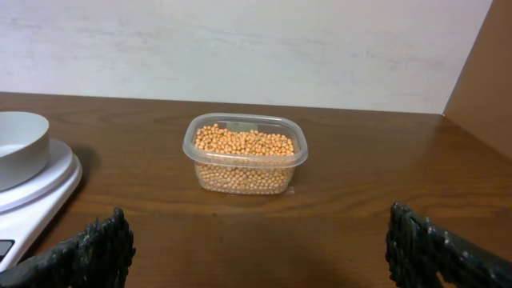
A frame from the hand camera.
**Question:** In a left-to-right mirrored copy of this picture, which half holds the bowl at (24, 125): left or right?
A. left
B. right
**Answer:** B

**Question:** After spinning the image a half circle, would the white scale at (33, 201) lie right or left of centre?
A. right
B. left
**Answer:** A

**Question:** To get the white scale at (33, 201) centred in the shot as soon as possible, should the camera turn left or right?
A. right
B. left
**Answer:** B

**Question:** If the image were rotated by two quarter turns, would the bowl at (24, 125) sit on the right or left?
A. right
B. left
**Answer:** A

